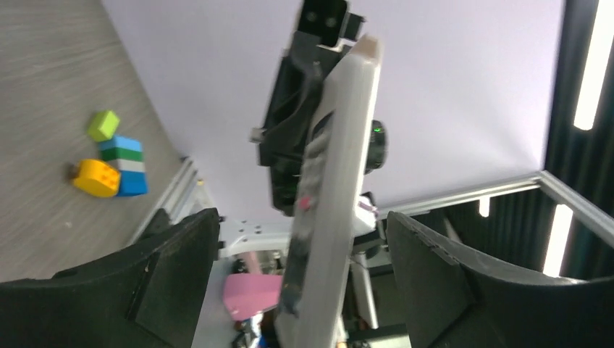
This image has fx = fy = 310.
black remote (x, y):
can't see any black remote
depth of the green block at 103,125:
19.8 inches
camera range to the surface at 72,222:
17.1 inches
